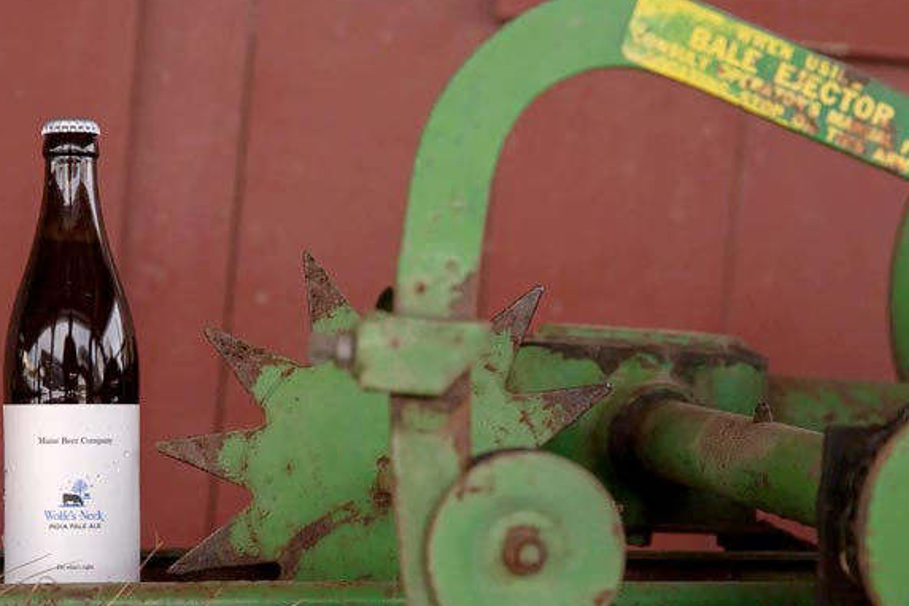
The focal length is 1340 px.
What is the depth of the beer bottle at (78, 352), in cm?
103.2
